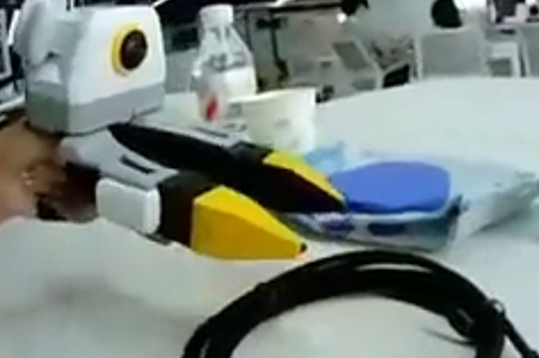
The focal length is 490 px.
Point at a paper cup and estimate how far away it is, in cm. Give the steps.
Position in the image: (277, 121)
Edge pixels: (229, 119), (314, 119)
Span in the image = 314 − 229 = 85 px
Actual span ≈ 7.9 cm
Depth = focal length × actual span ÷ span in the image = 490 × 7.9 ÷ 85 = 45.5 cm
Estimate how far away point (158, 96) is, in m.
0.273
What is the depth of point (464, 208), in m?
0.264
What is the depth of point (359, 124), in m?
0.731
